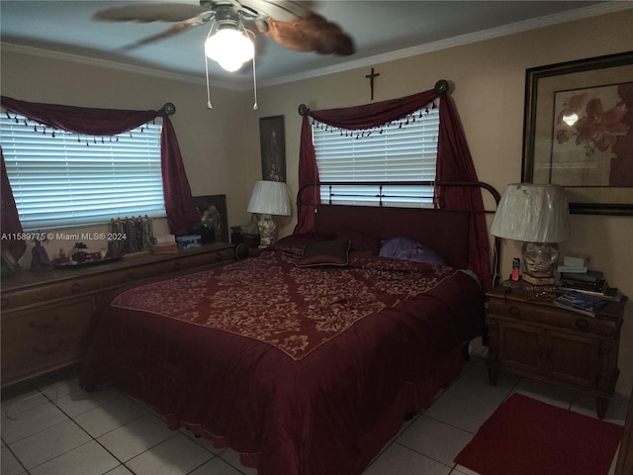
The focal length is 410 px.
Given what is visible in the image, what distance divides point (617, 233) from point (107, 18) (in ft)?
11.6

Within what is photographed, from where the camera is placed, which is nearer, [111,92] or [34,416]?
[34,416]

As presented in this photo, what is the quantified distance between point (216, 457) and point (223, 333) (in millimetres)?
730

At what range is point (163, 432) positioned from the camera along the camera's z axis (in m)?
2.40

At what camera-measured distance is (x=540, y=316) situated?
2521 mm

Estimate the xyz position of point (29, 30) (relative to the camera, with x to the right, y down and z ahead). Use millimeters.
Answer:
(-1931, -1393, 2723)

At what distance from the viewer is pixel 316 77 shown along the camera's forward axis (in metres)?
4.04

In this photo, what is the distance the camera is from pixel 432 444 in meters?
2.24

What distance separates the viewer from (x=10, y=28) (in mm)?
2678

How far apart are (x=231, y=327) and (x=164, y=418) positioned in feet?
2.62

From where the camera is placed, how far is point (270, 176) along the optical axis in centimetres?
459

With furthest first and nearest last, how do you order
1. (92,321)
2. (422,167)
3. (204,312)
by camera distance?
(422,167), (92,321), (204,312)

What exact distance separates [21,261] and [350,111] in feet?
9.90

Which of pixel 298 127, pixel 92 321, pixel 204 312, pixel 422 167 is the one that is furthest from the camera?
pixel 298 127

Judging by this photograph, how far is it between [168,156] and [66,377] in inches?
83.6

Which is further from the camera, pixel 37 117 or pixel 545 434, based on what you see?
pixel 37 117

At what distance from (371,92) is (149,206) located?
238 centimetres

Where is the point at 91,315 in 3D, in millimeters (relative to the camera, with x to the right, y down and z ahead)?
(-1710, 590, 3078)

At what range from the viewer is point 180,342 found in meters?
2.08

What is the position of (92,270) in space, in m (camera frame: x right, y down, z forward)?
(-1.72, 0.25, 3.11)

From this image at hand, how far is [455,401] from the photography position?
2.65 metres

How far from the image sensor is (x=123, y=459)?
218 centimetres

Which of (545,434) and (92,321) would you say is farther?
(92,321)
